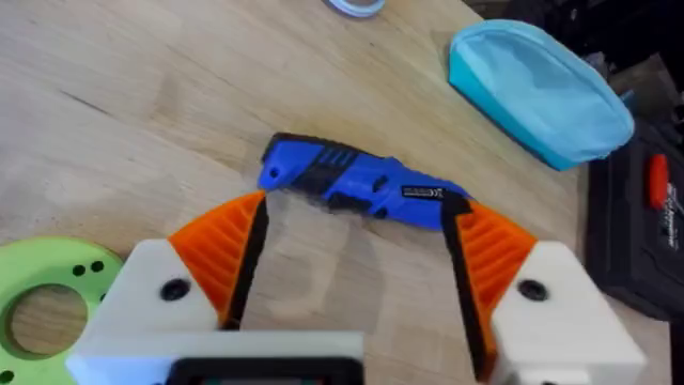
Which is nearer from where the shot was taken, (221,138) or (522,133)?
(221,138)

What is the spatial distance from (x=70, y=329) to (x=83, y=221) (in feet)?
0.202

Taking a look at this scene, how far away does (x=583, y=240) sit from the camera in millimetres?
487

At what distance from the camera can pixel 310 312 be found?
293mm

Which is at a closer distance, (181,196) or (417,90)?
(181,196)

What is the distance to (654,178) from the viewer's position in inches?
18.32

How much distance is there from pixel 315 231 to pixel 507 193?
241 mm

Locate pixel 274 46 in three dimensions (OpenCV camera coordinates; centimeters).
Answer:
(-6.1, -11.8, 32.8)

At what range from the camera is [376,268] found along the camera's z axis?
330 millimetres

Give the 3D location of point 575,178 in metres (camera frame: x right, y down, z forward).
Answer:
(0.298, -0.011, 0.509)

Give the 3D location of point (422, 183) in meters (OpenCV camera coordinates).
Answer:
(0.060, -0.002, 0.311)

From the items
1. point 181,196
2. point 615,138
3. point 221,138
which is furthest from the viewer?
point 615,138

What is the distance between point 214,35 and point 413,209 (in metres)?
0.206

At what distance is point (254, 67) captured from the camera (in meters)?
0.315

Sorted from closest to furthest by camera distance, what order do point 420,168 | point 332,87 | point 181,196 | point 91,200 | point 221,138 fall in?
1. point 91,200
2. point 181,196
3. point 221,138
4. point 332,87
5. point 420,168

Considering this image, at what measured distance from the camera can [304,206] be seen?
30.9 centimetres

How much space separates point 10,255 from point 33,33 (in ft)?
0.457

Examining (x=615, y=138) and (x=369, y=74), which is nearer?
(x=369, y=74)

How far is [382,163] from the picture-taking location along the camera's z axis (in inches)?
12.06

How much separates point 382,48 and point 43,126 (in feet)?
0.937

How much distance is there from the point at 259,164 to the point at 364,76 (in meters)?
0.140

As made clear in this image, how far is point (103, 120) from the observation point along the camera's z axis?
0.827 feet

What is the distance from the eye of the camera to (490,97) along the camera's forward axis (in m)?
0.418
